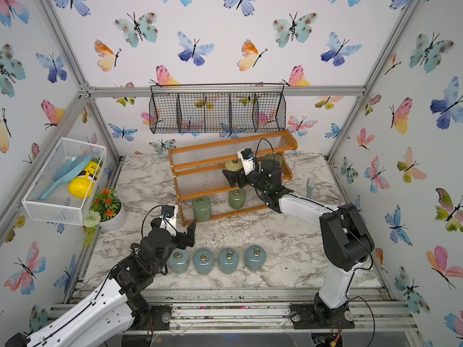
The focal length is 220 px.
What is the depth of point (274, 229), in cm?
96.7
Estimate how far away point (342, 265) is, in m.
0.506
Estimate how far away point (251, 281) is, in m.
0.836
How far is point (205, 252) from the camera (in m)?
0.826
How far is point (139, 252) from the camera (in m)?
0.564
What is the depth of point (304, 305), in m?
0.772
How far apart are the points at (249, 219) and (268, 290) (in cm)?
28.8
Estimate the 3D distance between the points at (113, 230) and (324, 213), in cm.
82.3
